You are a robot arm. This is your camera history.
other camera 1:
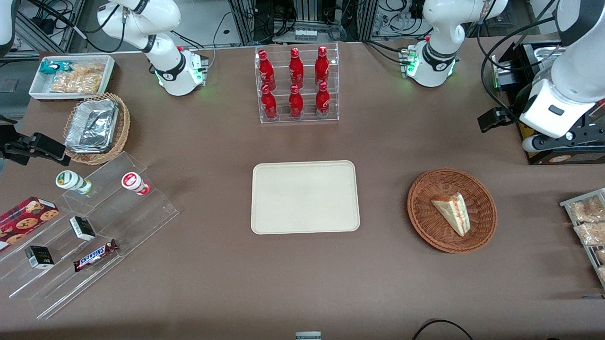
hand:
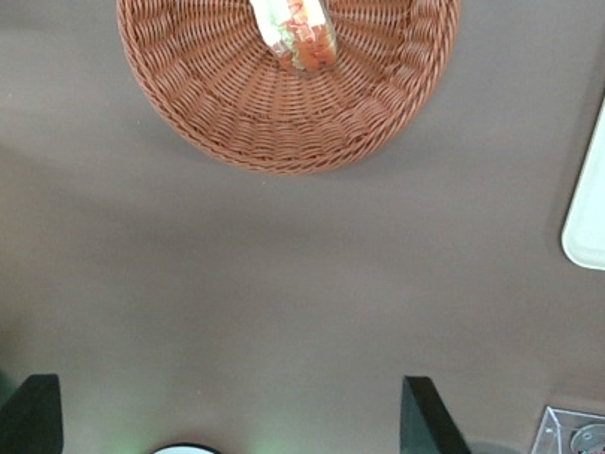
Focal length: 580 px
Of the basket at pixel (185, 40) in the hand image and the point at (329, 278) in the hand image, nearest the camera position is the basket at pixel (185, 40) in the hand image.
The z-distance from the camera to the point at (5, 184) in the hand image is 0.62 meters.
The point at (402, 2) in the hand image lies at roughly 0.52 meters from the camera.
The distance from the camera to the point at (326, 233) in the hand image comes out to 0.62 meters.
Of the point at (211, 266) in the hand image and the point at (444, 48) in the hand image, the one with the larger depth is the point at (211, 266) in the hand image.
